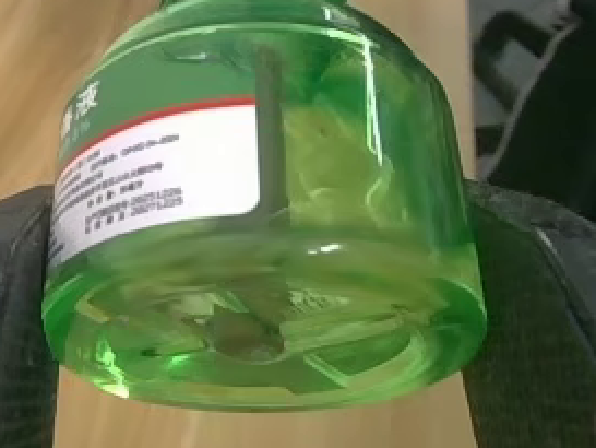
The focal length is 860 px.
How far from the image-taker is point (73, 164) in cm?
8.4

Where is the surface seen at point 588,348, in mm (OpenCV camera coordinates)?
(22, 9, 71)

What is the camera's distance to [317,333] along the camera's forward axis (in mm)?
85

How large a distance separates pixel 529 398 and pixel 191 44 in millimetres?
44

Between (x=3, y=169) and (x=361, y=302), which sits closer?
(x=361, y=302)

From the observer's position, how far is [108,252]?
74 millimetres

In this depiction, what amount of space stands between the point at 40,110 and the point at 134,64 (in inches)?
11.94

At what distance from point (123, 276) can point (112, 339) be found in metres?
0.012

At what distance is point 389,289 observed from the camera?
0.255 feet

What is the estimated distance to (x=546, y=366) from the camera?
0.076 meters

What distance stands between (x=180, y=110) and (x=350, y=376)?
34 millimetres

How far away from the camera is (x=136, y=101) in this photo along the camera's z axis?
8.1 cm

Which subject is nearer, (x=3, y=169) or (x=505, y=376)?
(x=505, y=376)

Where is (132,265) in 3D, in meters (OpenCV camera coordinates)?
(-0.014, 0.004, 0.073)

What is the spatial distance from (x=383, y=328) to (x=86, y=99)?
38 mm

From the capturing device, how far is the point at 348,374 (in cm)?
9.3

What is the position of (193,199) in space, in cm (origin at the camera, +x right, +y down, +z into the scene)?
(-0.9, -0.2, 7.3)

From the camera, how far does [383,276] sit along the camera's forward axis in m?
0.076

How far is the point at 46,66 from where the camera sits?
38.3cm

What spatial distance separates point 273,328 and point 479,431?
0.083 ft
